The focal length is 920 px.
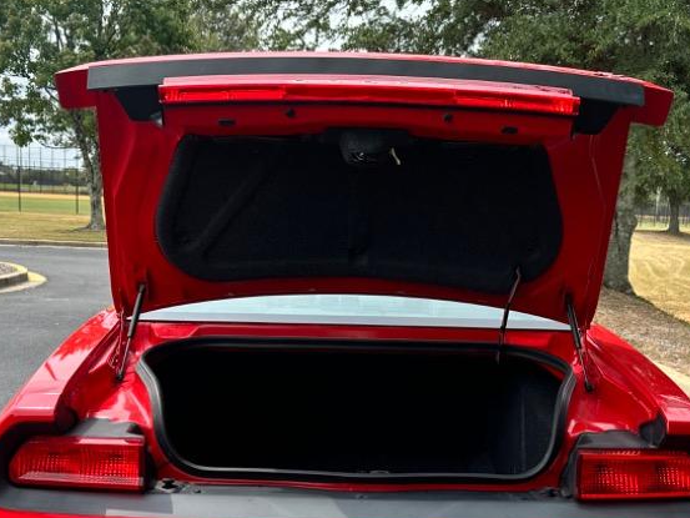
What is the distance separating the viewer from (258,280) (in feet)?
8.96

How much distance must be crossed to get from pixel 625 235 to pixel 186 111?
44.1ft

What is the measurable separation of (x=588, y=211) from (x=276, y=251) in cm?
88

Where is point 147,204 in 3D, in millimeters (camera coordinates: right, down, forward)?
(-526, -145, 2457)

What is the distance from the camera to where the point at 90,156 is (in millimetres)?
26676

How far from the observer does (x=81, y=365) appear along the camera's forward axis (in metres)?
2.35

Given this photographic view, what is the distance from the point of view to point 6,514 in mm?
1949

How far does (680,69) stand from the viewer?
11.9m

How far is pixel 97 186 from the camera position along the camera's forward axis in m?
25.3

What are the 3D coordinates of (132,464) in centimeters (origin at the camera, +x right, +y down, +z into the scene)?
(-48, 46, 203)

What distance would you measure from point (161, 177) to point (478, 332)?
1026mm

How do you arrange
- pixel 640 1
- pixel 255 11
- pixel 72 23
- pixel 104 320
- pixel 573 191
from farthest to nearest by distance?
1. pixel 72 23
2. pixel 255 11
3. pixel 640 1
4. pixel 104 320
5. pixel 573 191

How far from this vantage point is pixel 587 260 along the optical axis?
8.25 feet

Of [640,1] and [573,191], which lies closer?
[573,191]

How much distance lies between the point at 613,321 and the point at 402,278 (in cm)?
775

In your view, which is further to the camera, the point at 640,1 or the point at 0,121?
the point at 0,121

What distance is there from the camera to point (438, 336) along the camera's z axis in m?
2.74

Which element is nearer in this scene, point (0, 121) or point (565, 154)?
point (565, 154)

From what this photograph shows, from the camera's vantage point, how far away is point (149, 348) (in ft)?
8.47

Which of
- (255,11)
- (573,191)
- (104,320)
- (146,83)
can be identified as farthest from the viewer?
(255,11)

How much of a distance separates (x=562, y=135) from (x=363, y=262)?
2.59ft

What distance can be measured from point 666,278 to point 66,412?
94.6 feet

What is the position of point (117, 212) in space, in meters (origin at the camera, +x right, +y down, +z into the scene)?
(-0.60, -0.12, 2.45)
